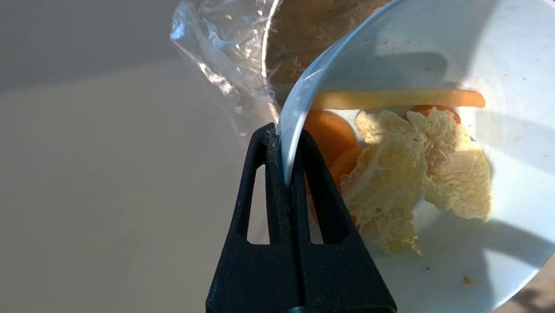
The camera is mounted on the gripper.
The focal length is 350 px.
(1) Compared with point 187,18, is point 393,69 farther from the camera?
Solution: nope
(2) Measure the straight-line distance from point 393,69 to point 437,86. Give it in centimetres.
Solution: 2.3
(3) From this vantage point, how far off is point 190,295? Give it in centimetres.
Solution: 32.6
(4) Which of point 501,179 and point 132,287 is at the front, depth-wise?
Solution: point 501,179
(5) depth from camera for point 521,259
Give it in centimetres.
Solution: 14.9
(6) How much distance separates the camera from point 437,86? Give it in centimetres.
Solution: 16.5
